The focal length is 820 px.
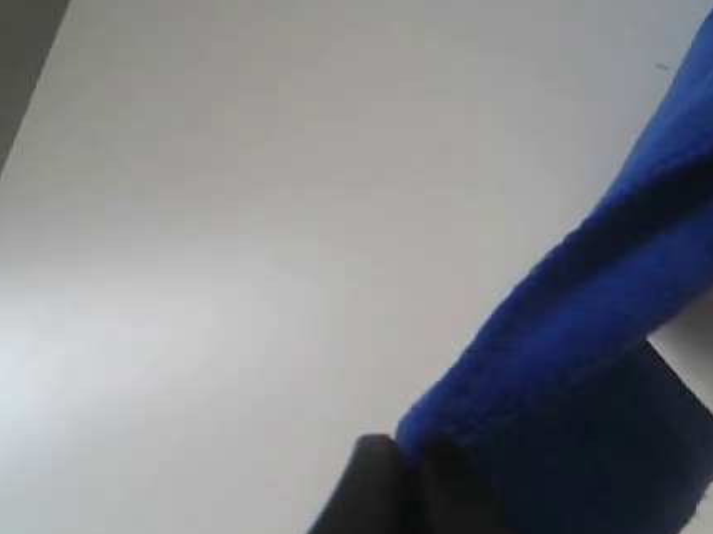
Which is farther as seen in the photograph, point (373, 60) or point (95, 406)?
point (95, 406)

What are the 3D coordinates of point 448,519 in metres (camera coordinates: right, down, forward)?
(0.010, 0.028, 0.090)

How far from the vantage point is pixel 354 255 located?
0.453 metres

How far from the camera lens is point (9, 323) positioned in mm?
599

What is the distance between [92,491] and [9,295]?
5.97 inches

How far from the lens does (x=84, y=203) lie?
555 mm

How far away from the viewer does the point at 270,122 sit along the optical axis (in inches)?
18.76

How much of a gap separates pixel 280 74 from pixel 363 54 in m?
0.055

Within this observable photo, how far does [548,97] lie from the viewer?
394 millimetres

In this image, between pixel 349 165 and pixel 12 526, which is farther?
pixel 12 526

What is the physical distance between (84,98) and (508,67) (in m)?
0.293

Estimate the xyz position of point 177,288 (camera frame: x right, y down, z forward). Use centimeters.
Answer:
(-11.1, 1.4, 51.8)

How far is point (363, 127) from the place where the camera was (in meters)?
0.446

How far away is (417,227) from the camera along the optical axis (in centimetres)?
43.3

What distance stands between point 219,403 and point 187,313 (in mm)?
59

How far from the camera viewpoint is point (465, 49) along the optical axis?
41.4cm

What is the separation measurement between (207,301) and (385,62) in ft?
0.598

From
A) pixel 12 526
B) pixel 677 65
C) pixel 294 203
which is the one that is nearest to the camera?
pixel 677 65

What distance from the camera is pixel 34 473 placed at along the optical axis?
0.593 metres

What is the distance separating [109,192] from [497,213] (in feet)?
0.878

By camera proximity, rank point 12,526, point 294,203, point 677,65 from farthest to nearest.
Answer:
point 12,526 > point 294,203 > point 677,65

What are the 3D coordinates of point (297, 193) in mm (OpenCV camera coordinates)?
(-34, -42, 470)
